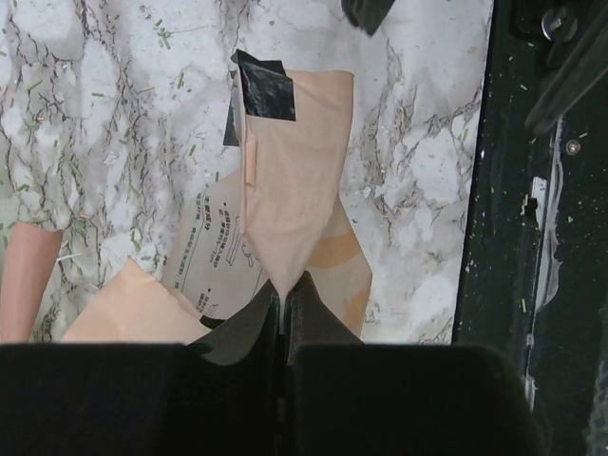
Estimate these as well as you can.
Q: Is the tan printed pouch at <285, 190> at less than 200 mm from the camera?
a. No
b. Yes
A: b
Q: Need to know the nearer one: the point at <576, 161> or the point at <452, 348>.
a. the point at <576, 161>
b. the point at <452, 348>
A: b
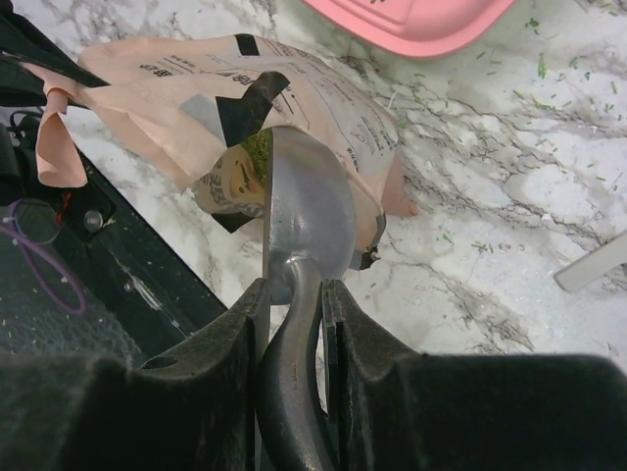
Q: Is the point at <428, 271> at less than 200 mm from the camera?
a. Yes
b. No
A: b
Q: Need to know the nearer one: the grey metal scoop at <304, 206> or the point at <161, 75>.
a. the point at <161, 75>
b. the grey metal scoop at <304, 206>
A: b
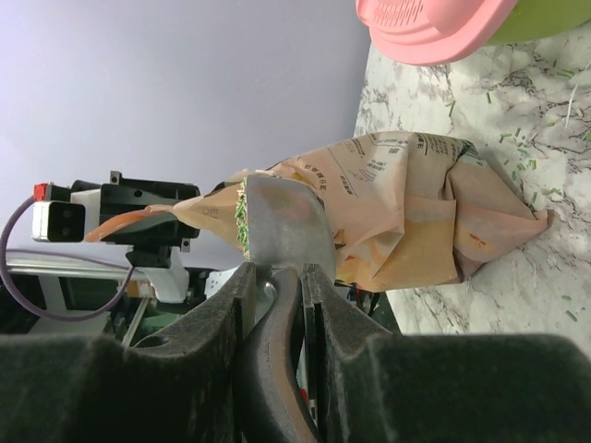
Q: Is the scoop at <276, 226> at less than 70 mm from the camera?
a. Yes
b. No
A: b
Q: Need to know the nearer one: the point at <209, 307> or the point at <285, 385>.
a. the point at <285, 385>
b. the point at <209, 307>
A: a
